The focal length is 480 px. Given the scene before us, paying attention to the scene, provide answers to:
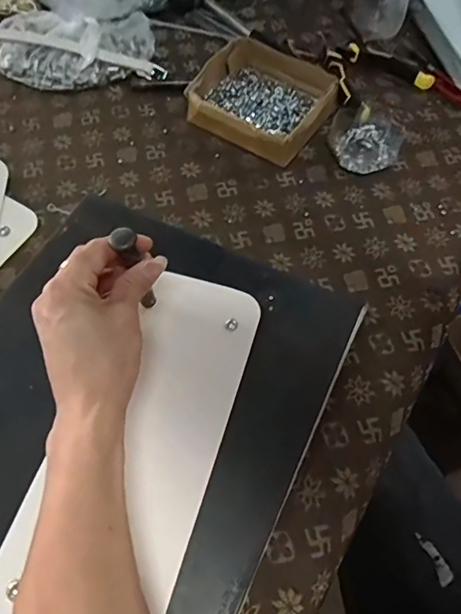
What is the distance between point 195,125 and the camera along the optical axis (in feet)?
1.761

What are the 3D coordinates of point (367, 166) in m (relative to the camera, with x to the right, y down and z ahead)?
(0.147, -0.150, 0.516)

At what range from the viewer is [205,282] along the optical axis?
441 mm

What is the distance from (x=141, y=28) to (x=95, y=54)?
0.080 meters

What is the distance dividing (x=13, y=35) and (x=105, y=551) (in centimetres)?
57.4

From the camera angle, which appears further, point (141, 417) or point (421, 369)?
point (421, 369)

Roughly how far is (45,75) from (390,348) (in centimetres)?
48.5

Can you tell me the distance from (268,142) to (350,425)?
29.2 cm

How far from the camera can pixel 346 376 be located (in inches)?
16.13

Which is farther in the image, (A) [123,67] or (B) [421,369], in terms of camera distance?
(A) [123,67]

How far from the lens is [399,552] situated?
483 millimetres

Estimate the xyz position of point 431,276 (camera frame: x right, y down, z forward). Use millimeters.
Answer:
(191, -29, 458)

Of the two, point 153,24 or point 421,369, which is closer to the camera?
point 421,369

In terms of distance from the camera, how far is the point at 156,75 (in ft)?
1.898

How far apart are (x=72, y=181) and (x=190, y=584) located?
0.390 meters

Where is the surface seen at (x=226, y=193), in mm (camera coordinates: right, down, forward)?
(-5, -118, 502)

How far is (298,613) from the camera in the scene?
13.24 inches

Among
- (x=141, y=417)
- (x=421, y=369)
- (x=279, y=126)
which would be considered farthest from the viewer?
(x=279, y=126)

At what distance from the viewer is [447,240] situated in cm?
47.3

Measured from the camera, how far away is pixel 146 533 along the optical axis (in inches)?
13.30

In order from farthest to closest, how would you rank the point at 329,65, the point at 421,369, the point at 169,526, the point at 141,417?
the point at 329,65, the point at 421,369, the point at 141,417, the point at 169,526

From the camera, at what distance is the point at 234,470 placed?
0.366 m

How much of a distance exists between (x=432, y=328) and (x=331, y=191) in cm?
17.5
